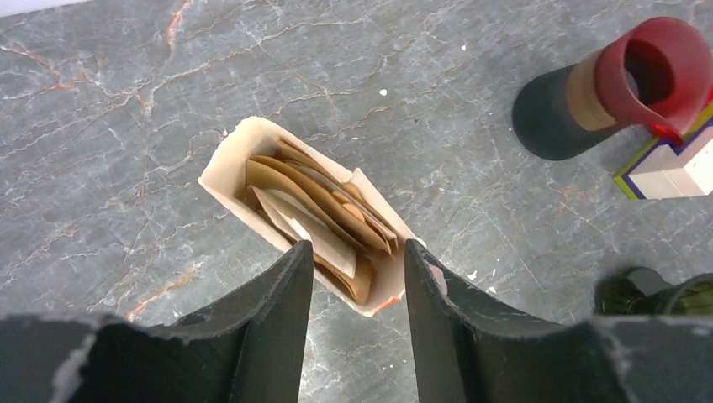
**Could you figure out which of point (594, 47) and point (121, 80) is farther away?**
point (594, 47)

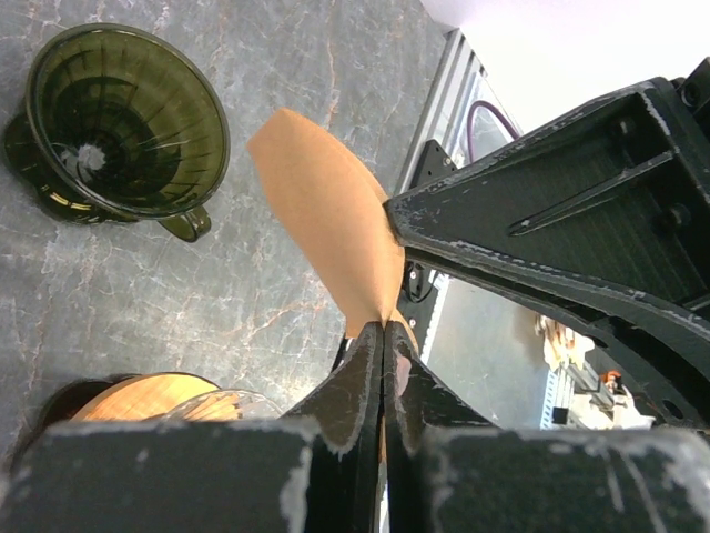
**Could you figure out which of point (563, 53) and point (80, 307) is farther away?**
point (563, 53)

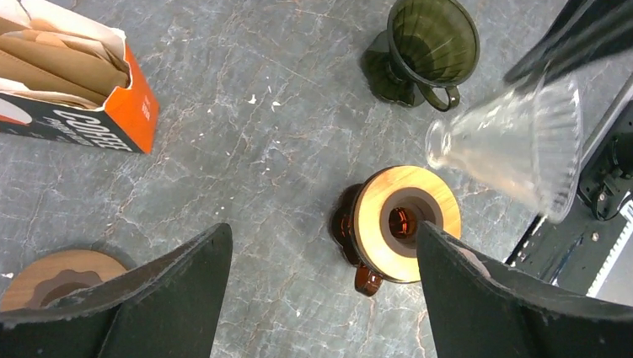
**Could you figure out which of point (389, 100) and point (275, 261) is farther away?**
point (389, 100)

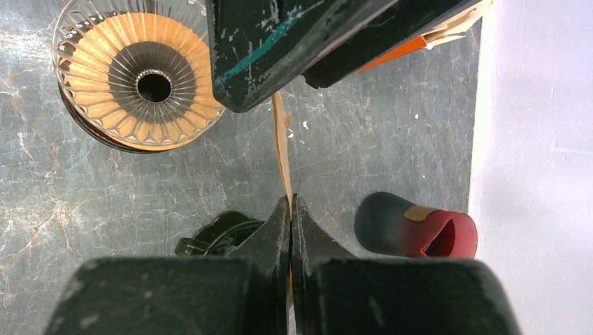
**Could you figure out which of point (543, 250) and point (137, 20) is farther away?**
point (543, 250)

